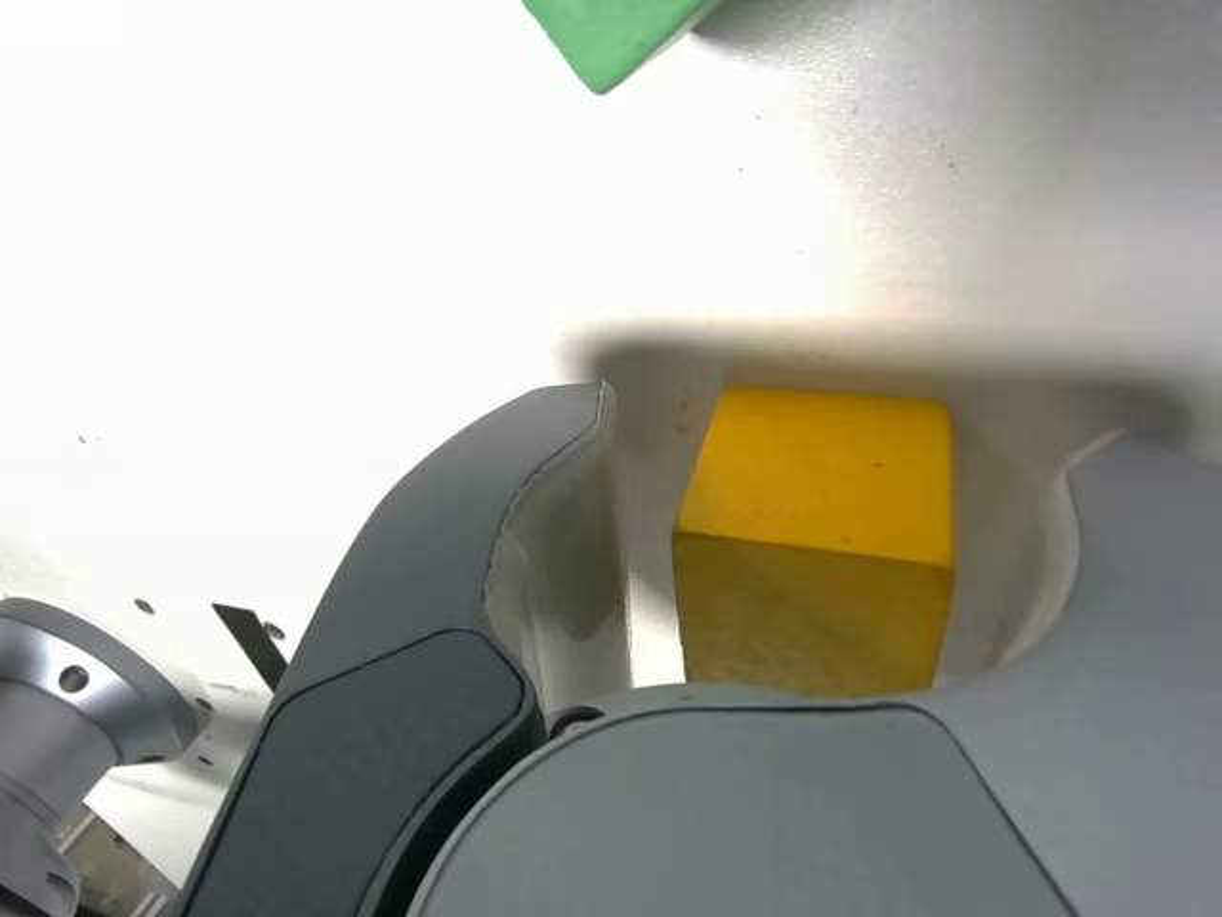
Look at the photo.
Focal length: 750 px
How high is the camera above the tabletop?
Approximately 0.119 m
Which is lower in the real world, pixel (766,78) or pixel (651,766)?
Pixel (766,78)
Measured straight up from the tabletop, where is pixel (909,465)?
Approximately 0.019 m
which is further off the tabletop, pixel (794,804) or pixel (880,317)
Pixel (794,804)
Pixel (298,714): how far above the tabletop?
Approximately 0.092 m
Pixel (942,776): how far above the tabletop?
Approximately 0.086 m
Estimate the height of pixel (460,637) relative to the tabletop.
Approximately 0.080 m
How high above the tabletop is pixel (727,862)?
Approximately 0.096 m
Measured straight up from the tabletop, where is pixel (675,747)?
Approximately 0.089 m
